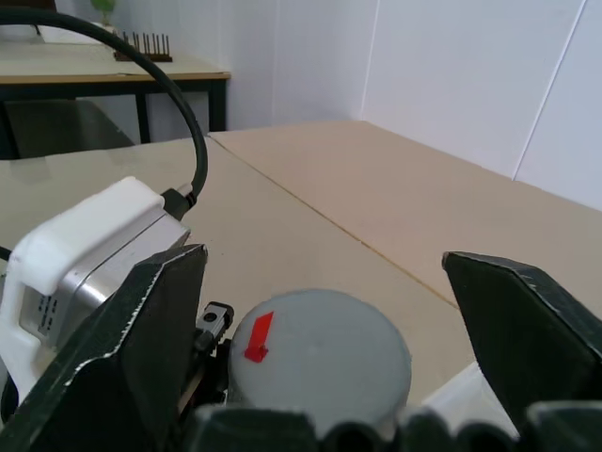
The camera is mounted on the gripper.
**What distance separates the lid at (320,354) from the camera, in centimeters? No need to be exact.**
9 centimeters.

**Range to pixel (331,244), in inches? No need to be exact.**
17 inches.

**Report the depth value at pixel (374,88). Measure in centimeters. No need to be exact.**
84 centimeters.

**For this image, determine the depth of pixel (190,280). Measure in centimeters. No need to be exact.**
9 centimeters.

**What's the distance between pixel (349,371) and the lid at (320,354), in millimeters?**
8 millimeters.

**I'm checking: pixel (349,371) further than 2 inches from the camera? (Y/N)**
Y.

